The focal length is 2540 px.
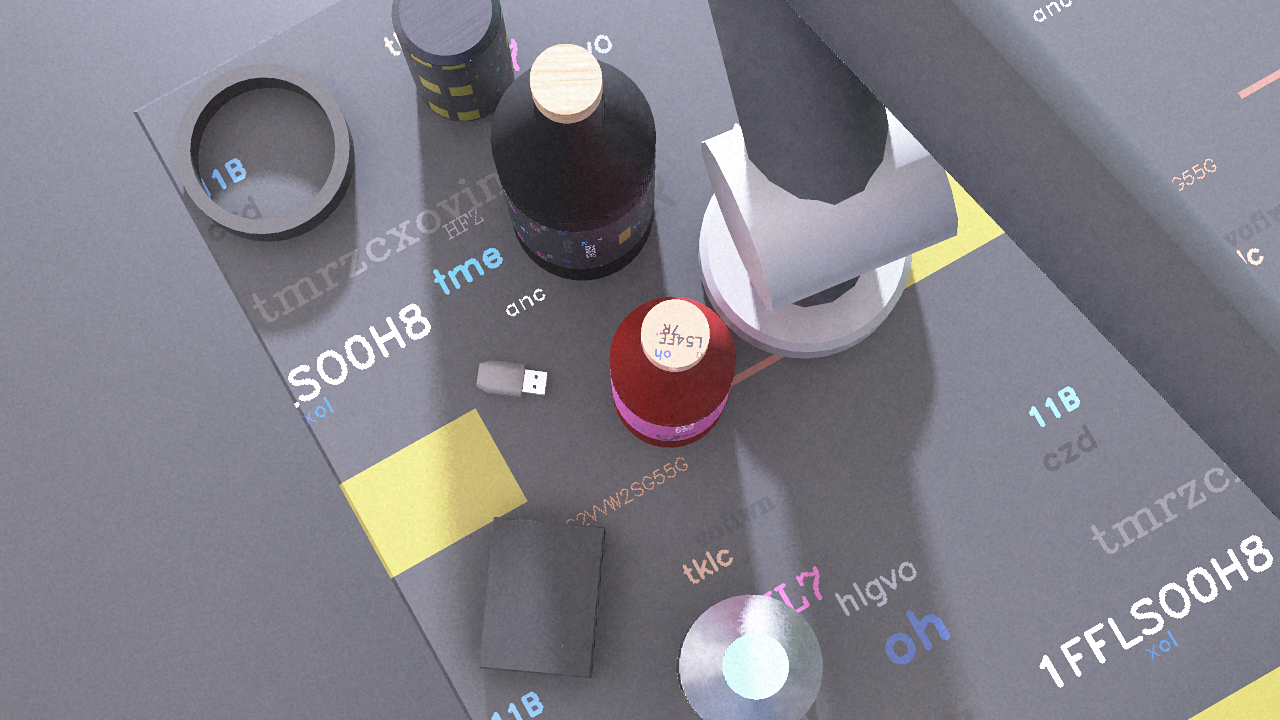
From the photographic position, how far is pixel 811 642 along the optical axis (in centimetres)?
120.3

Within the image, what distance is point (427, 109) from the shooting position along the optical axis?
4.447 ft

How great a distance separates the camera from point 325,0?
7.055 ft

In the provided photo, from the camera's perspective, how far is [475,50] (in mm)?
1224

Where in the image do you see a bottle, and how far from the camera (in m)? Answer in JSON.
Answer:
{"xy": [671, 371], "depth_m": 1.122}

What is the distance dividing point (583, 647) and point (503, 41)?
0.31 metres

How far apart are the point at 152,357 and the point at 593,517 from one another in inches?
34.51

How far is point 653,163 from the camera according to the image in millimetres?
1181

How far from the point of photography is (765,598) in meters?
1.21

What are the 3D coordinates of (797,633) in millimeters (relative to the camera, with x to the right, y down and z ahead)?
(74, 129, 1197)

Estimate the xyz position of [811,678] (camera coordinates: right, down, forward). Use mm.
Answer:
(81, 150, 1198)

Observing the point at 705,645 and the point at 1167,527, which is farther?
the point at 1167,527

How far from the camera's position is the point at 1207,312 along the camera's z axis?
3.425 feet

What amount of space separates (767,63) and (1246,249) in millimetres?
409

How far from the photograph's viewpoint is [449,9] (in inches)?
48.22

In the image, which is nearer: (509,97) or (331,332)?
(509,97)

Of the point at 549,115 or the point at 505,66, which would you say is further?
the point at 505,66

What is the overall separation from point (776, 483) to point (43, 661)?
0.96m
